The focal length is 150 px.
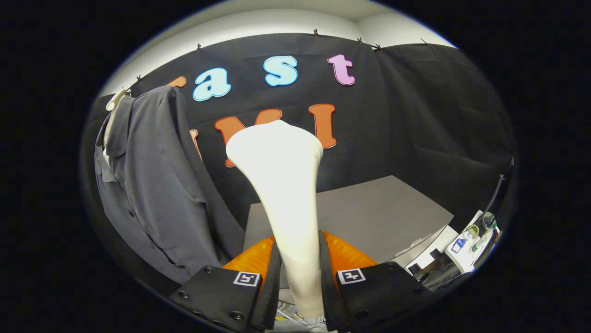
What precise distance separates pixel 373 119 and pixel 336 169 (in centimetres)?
55.9

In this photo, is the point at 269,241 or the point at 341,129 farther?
the point at 341,129

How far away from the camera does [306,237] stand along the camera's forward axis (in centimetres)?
11.1

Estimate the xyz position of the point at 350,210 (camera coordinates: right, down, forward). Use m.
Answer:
(0.139, 0.115, 0.381)

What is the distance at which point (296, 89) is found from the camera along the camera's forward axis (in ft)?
2.699

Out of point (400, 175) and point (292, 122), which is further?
point (400, 175)

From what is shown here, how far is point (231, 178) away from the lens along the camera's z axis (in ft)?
2.994

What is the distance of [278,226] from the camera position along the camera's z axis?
113 mm

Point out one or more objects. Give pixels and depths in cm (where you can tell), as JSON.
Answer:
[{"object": "white hanger", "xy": [115, 99]}, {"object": "white garment steamer", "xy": [281, 184], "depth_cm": 11.2}]

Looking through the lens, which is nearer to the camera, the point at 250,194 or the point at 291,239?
the point at 291,239

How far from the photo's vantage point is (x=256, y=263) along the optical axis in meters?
0.082

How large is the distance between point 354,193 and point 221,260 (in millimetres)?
426

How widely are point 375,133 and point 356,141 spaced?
20.2 centimetres

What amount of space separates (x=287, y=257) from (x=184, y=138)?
0.246 meters

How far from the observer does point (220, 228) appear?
0.265 m

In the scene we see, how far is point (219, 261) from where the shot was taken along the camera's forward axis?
23.0 centimetres

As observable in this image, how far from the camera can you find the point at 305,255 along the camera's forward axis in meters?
0.108

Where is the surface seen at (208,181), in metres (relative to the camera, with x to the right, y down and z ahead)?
(-0.166, 0.018, 0.239)
